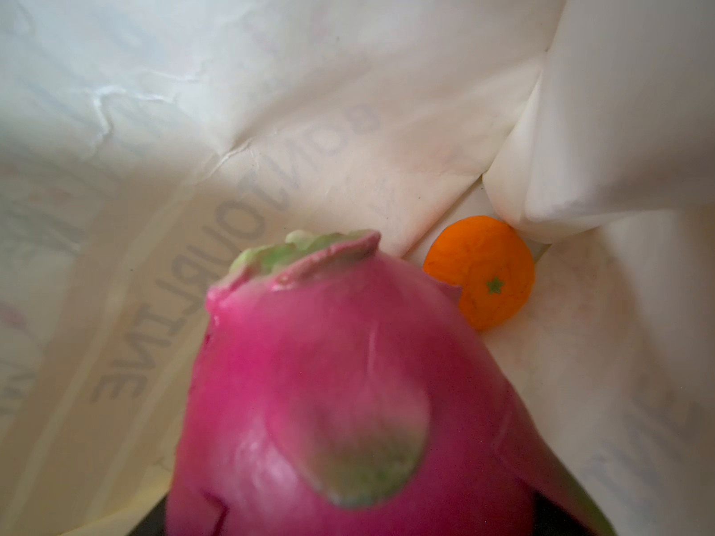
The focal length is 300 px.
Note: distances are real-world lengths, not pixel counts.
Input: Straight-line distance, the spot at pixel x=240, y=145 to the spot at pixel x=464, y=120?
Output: About 9.8 centimetres apart.
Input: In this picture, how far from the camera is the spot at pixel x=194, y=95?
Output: It's 9.4 centimetres away.
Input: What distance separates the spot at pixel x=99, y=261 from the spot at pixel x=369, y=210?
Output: Around 13.0 centimetres, point to point.
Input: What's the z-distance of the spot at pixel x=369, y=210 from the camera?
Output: I'd estimate 17.7 centimetres.
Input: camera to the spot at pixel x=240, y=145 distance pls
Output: 12.0 centimetres from the camera.
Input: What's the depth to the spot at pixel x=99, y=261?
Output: Looks like 12.3 centimetres.
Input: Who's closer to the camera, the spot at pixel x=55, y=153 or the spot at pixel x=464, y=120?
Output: The spot at pixel x=55, y=153 is the nearer one.
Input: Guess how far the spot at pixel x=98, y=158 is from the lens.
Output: The camera is 10.1 centimetres from the spot at pixel x=98, y=158.
